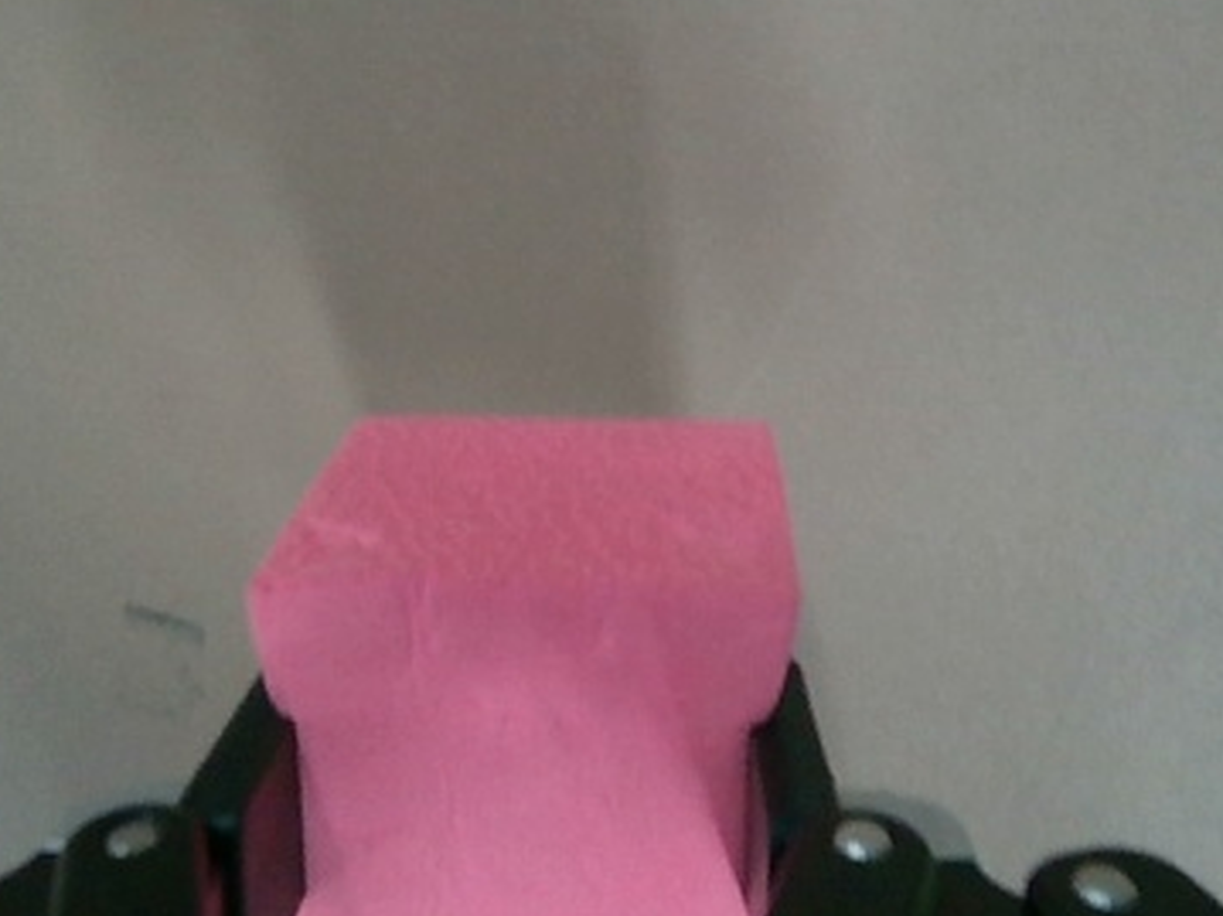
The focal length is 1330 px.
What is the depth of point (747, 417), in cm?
26.4
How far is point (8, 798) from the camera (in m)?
0.31
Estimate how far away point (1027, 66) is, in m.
0.25
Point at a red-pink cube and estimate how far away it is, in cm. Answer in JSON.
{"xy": [519, 771], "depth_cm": 13.9}
